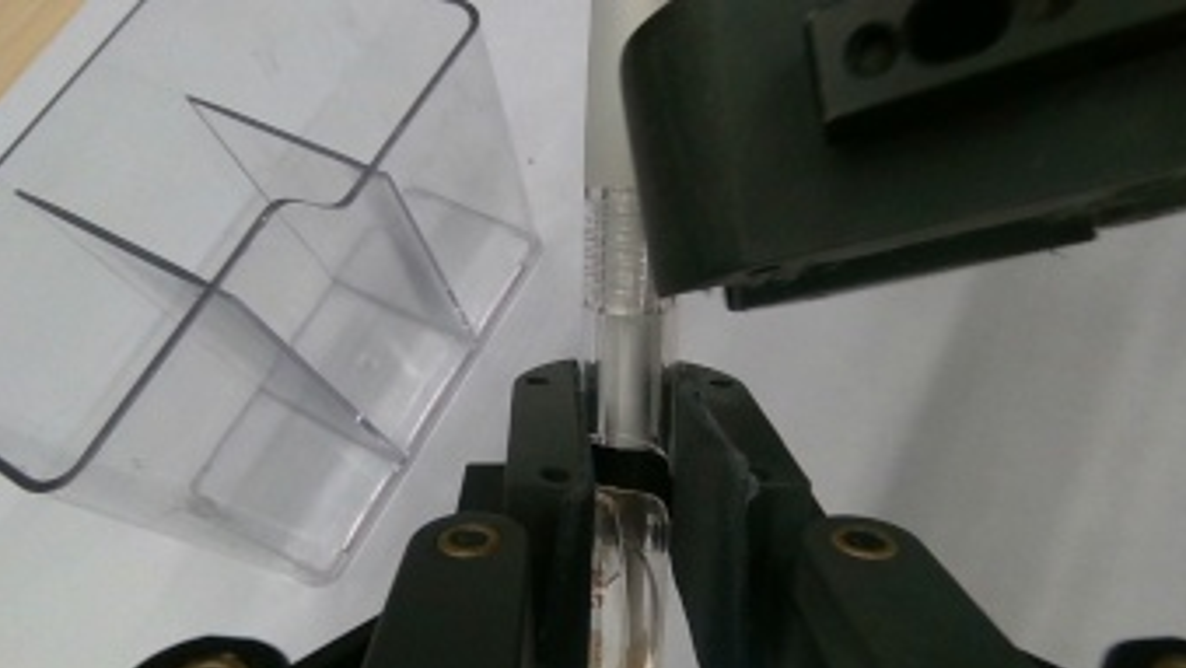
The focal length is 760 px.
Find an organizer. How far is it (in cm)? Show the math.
Pixel: (134, 306)
Opposite edges: (43, 113), (456, 384)
Size in pixels = √((456 - 43)² + (384 - 113)²) = 494 px
Real size ≈ 11.5 cm
Distance = focal length × real size / size in pixels = 760 × 11.5 / 494 = 17.7 cm
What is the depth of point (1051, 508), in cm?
19.6
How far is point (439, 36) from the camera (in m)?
0.175
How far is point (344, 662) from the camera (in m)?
0.069
